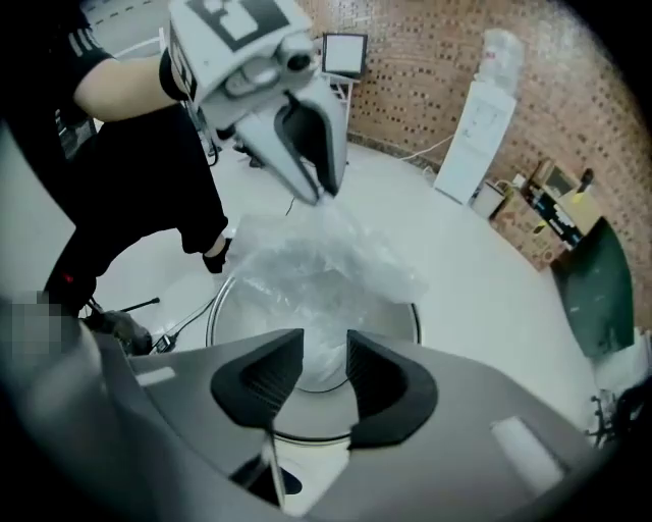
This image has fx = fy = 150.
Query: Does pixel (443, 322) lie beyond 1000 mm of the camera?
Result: No
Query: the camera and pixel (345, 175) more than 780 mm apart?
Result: Yes
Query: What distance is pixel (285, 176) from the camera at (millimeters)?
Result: 121
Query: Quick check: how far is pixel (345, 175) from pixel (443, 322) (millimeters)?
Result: 1042
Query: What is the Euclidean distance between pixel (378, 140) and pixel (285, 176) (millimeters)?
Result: 1926
